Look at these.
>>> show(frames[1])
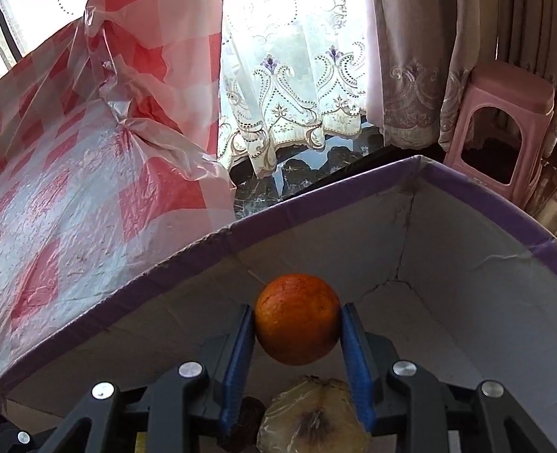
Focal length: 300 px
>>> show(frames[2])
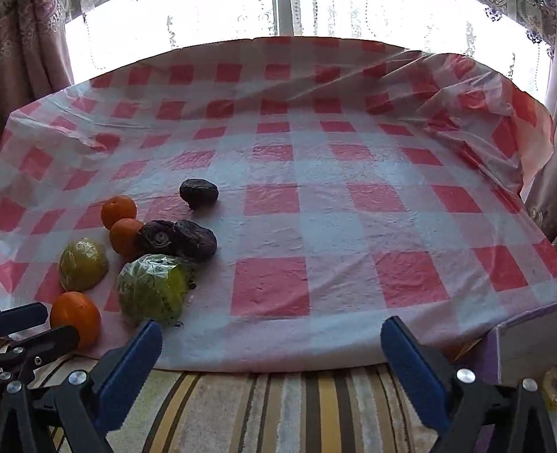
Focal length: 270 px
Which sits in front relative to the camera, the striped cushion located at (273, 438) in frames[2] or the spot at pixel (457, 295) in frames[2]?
the striped cushion located at (273, 438) in frames[2]
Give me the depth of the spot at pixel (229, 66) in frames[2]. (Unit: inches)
21 in
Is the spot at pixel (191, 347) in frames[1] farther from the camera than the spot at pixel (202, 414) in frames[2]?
yes
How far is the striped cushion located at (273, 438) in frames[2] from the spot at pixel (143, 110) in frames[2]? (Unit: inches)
25 in
